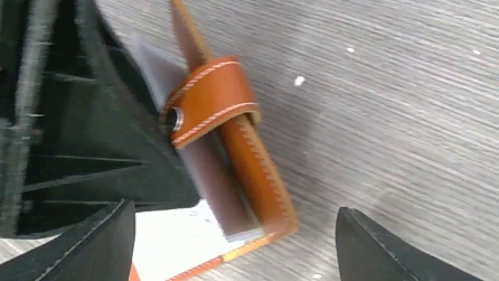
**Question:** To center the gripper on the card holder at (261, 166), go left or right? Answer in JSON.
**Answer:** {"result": "right"}

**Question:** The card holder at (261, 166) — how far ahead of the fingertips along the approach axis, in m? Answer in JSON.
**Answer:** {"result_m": 0.033}

